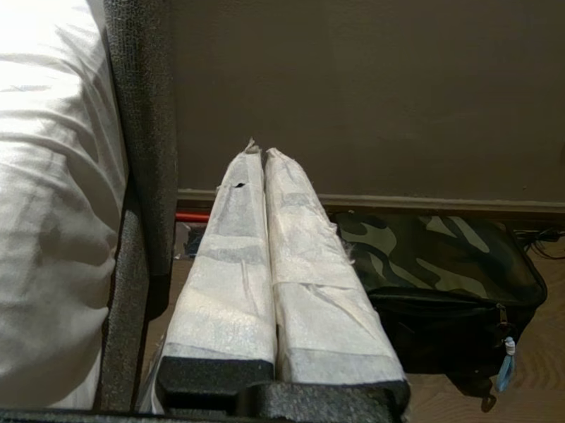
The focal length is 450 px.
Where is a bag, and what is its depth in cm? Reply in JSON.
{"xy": [454, 285], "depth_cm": 69.9}
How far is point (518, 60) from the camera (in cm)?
76.3
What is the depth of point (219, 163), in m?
0.94
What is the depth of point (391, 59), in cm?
77.1
